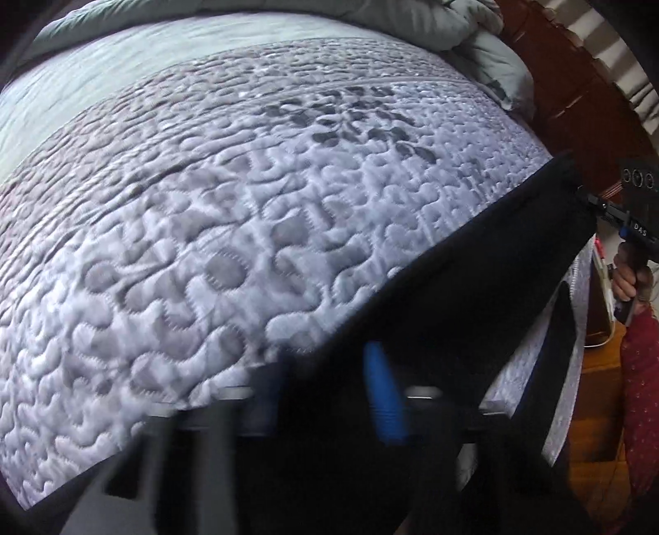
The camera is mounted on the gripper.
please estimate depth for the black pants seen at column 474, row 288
18 cm
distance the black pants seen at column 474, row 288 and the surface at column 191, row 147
24 cm
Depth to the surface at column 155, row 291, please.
11 cm
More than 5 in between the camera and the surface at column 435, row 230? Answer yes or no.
yes
